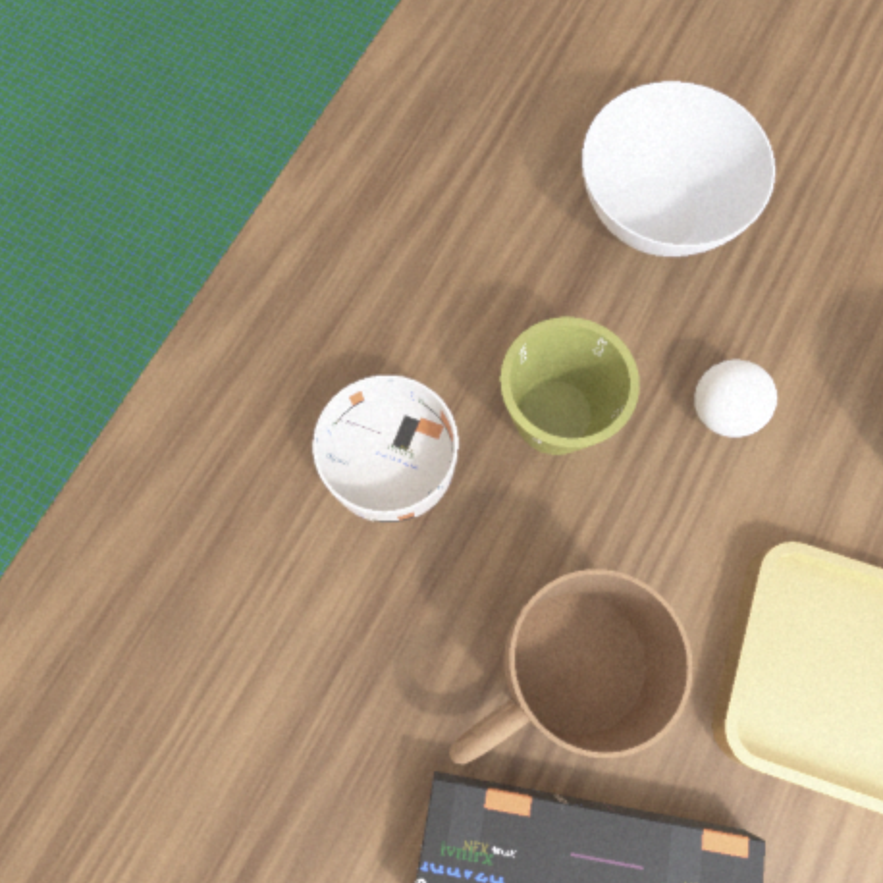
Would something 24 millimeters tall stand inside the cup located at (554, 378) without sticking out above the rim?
yes
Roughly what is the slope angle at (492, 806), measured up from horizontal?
0°
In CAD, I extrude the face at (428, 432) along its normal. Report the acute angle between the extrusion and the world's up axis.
0°
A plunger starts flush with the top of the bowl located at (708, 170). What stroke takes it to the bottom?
50 millimeters
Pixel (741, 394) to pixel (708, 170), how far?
156 millimeters
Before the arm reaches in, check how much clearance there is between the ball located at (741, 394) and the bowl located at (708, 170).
63 millimeters
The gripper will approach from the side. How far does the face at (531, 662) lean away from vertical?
90°
